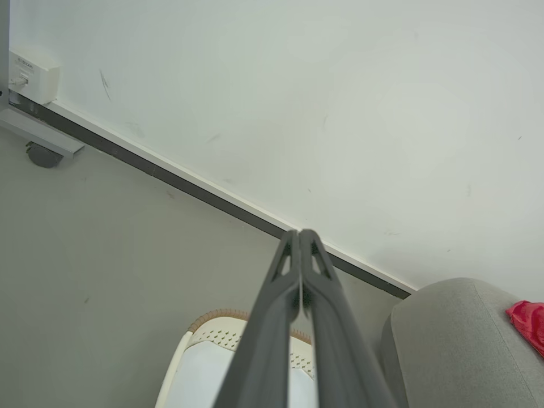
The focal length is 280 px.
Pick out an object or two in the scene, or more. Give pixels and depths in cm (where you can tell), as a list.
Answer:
- seat [457, 340]: 49.5 cm
- basket [202, 334]

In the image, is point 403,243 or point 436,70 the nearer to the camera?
point 436,70

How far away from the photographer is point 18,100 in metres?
0.657

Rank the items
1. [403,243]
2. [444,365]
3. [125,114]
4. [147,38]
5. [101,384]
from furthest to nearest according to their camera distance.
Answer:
[403,243]
[125,114]
[147,38]
[444,365]
[101,384]

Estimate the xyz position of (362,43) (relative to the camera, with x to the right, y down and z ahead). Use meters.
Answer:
(0.181, -0.319, 0.545)

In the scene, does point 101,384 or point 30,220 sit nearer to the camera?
point 101,384

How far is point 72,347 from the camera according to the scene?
0.433m

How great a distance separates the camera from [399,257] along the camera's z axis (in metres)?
0.845

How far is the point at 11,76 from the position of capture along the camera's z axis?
0.623 meters

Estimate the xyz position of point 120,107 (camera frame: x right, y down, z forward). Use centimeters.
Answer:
(-35.7, -23.0, 68.7)

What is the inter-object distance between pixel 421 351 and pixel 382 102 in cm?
55.0

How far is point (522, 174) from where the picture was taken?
0.640 m

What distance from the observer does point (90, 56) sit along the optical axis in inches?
24.77

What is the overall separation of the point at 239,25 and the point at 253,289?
22.78 inches

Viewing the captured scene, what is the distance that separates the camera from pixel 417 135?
0.628 meters

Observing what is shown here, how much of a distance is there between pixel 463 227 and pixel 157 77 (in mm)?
885

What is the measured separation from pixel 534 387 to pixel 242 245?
662 mm

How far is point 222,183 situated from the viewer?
0.773m
